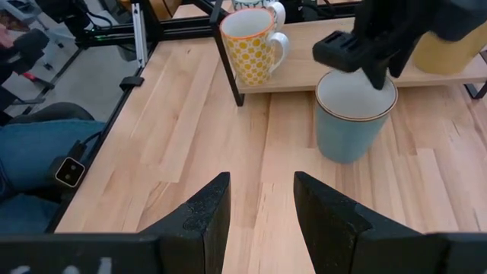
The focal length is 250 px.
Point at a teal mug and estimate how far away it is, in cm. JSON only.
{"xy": [354, 106], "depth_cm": 30.0}
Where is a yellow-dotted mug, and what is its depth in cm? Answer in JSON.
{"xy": [251, 37], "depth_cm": 35.7}
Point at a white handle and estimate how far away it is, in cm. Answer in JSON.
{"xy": [278, 37], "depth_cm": 36.7}
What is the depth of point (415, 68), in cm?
40.4
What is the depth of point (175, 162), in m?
0.445
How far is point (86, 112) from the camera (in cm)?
84.9
